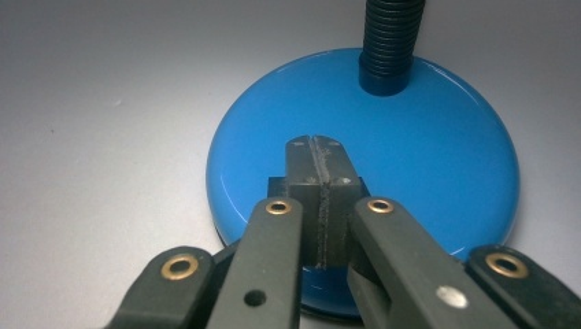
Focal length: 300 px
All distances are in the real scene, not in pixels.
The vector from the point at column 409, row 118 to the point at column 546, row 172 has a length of 7 centimetres.
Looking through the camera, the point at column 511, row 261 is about 6 centimetres away.
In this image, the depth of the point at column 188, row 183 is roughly 16 centimetres.
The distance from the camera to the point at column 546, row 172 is 14 centimetres.
